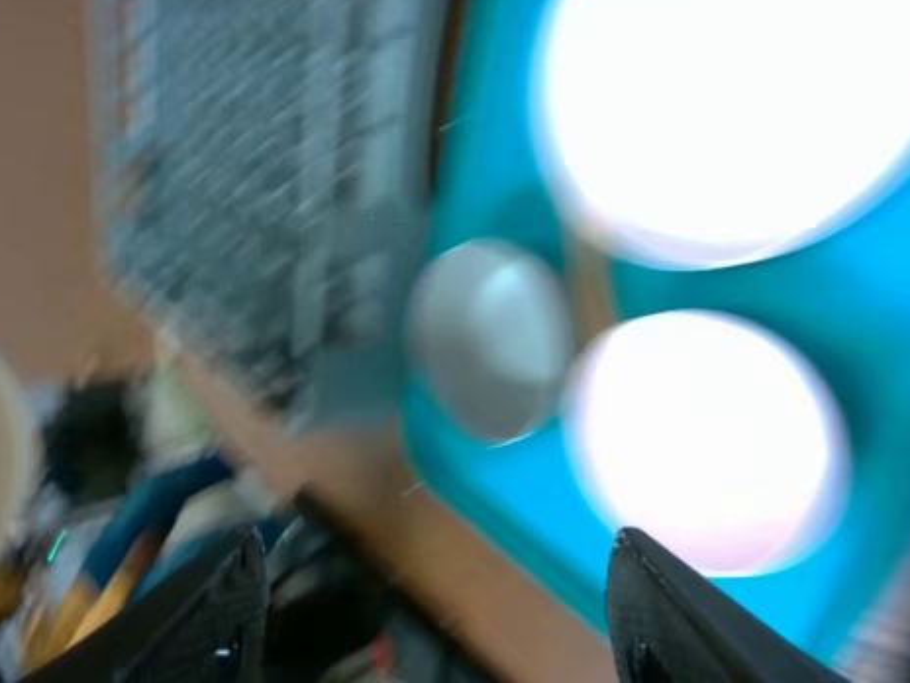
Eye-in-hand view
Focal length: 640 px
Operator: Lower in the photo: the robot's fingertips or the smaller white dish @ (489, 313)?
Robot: The robot's fingertips.
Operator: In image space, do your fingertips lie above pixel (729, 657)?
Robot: Yes.
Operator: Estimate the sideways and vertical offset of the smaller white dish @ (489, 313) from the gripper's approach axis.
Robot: 3.4 centimetres right / 9.2 centimetres down.
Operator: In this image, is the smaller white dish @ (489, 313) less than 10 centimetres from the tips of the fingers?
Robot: No.
